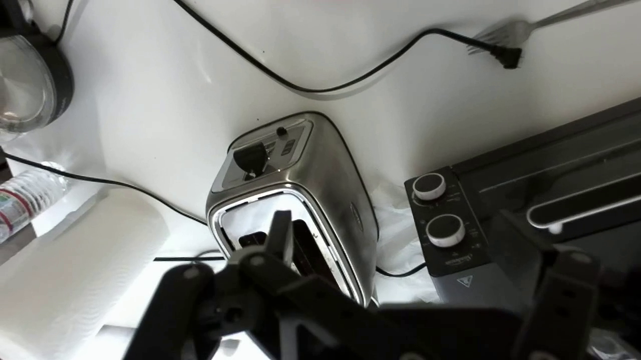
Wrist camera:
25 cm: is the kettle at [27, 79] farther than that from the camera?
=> Yes
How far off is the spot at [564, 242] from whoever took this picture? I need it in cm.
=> 36.6 cm
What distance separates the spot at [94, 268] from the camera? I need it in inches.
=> 20.1 in
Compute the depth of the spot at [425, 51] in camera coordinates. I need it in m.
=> 0.478 m
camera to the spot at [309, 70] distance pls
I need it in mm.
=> 504 mm
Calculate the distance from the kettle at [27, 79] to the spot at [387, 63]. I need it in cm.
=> 46.8 cm
